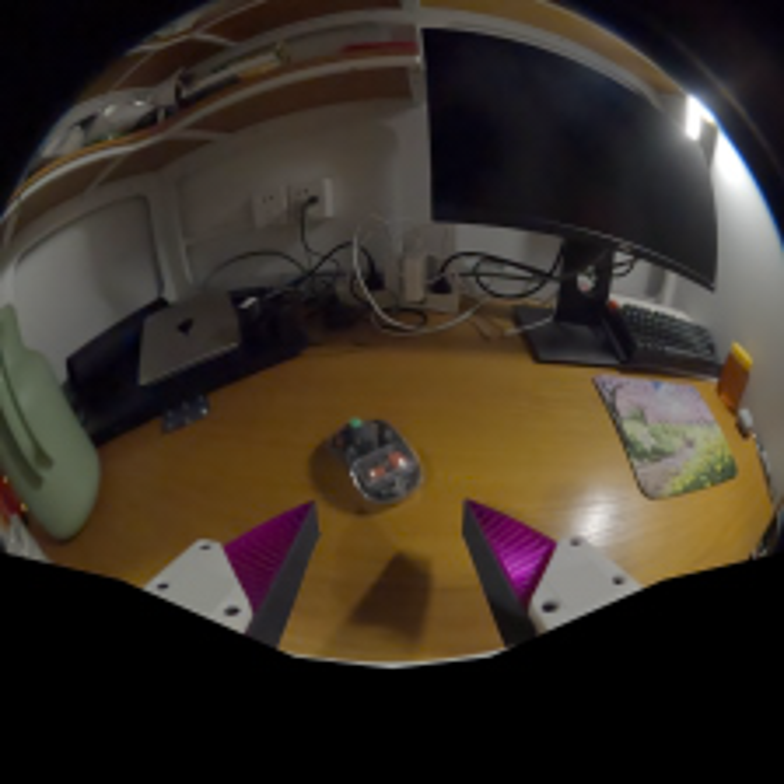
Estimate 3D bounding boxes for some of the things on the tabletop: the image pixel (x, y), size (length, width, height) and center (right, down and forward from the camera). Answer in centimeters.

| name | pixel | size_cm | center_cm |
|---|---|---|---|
| clear plastic gadget | [383, 467] | [7.8, 5.2, 3.1] | [-1.3, 6.2, 25.7] |

